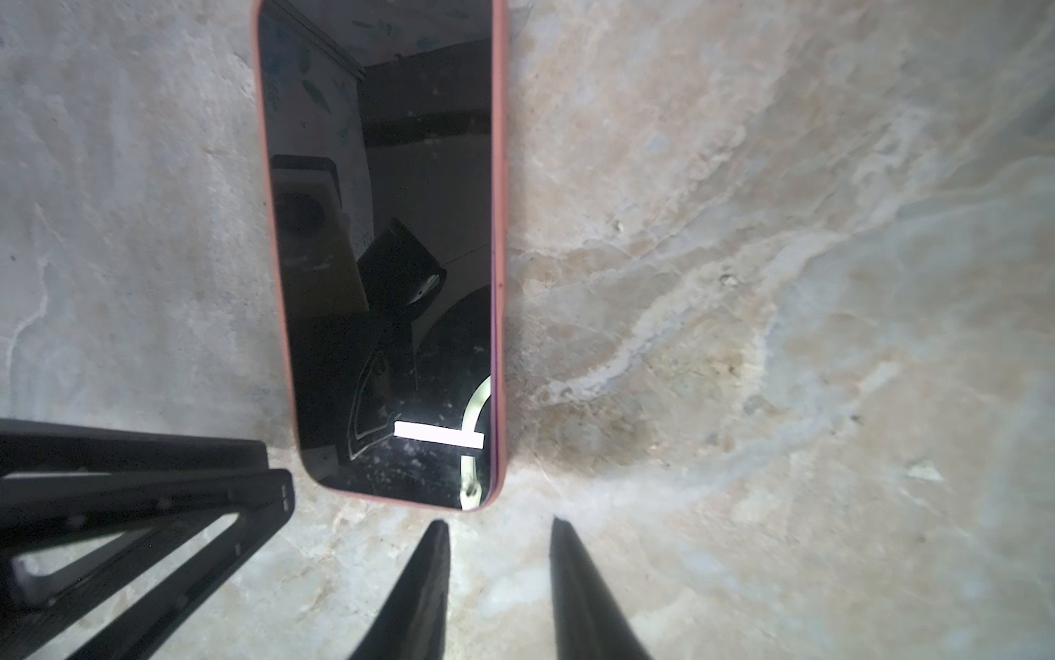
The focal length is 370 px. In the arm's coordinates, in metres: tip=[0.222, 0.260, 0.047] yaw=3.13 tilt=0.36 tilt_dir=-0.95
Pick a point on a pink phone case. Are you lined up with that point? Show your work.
Pink phone case: pixel (500, 97)
Spot straight below the gripper: (517, 467)
Offset right in the picture ≈ -0.003 m
Offset up in the picture ≈ 0.107 m
Picture right, in the arm's axes = (cos(yaw), sin(yaw)) = (cos(3.13), sin(3.13)) = (-1.000, 0.012)
Picture up, in the arm's axes = (-sin(yaw), cos(yaw)) = (-0.012, -1.000)
Move = offset right × picture right + offset up × picture up = -0.003 × (-1.000, 0.012) + 0.107 × (-0.012, -1.000) = (0.002, -0.107) m
New position = tip + move = (0.222, 0.260) + (0.002, -0.107) = (0.224, 0.153) m
Distance to move = √(0.002² + (-0.107)²) = 0.107 m
Lined up (within 0.02 m)? 0.107 ≥ 0.02, so no
